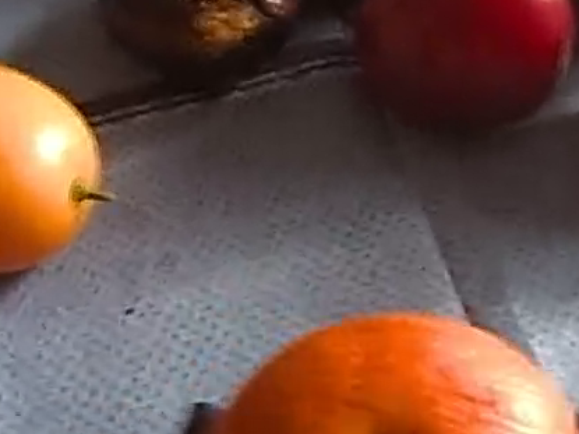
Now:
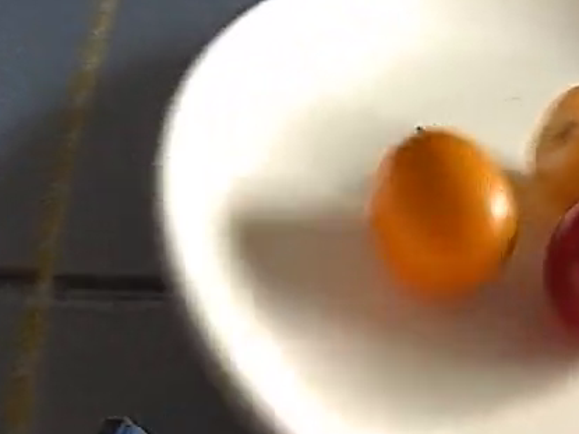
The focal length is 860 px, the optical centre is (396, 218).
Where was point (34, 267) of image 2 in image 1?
out of view
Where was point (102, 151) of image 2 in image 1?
out of view
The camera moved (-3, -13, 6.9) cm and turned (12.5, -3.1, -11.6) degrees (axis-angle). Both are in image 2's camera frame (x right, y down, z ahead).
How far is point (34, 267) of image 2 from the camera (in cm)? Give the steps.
In image 1: out of view, so can't triangulate
Depth ≈ 21.0 cm
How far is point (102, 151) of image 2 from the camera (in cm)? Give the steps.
In image 1: out of view, so can't triangulate
Depth ≈ 24.7 cm
